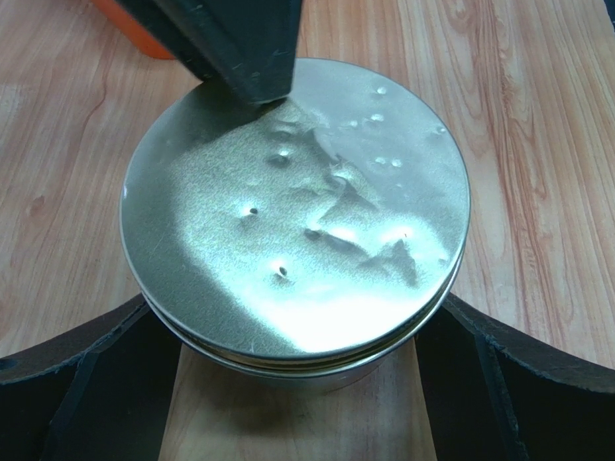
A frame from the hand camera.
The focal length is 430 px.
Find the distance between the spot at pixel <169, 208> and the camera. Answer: around 3.8in
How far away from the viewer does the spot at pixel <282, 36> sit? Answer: around 3.7in
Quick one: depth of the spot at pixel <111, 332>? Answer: around 3.7in
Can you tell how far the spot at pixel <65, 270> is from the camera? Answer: around 6.4in
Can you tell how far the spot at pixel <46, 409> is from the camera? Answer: around 2.6in
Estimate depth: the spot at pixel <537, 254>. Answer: around 6.4in
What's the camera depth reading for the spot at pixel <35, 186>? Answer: around 7.1in
